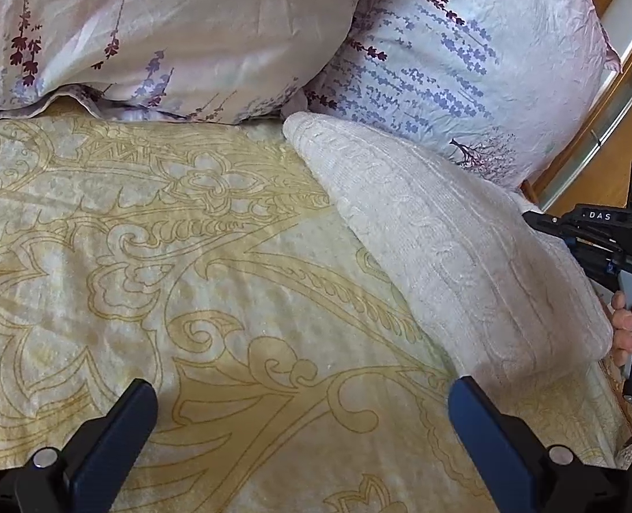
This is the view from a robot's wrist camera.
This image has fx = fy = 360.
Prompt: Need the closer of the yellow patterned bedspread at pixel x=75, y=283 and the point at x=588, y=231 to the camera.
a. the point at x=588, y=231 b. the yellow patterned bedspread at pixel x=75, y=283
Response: b

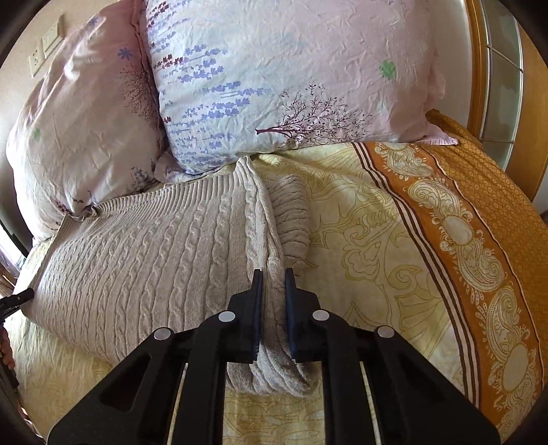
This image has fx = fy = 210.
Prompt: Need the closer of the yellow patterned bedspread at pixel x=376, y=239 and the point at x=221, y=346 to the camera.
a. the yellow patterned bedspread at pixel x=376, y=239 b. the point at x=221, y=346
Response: b

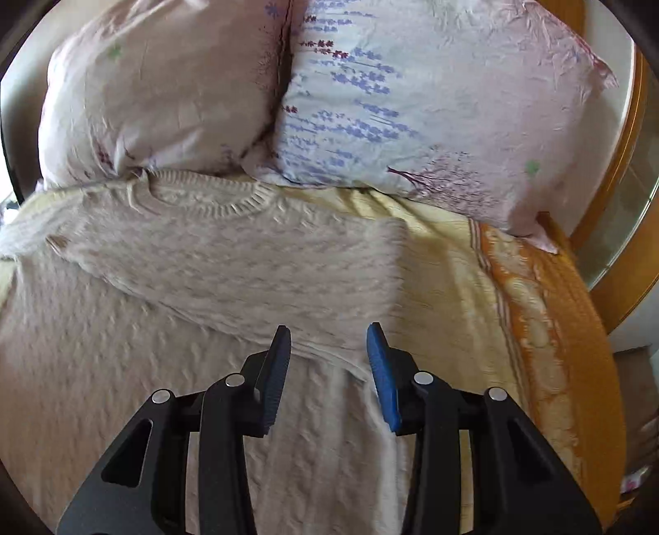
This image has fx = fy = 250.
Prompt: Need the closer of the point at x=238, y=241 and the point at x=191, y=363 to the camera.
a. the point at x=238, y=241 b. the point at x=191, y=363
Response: b

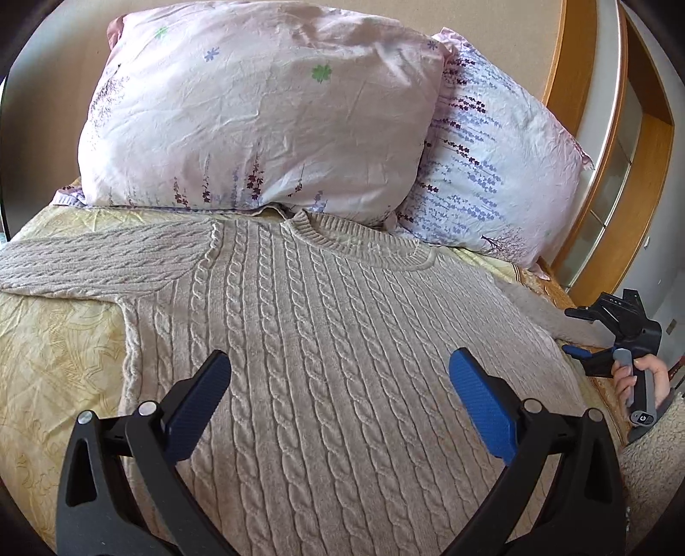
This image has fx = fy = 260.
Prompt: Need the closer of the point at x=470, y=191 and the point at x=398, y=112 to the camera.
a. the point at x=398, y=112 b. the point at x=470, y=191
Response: a

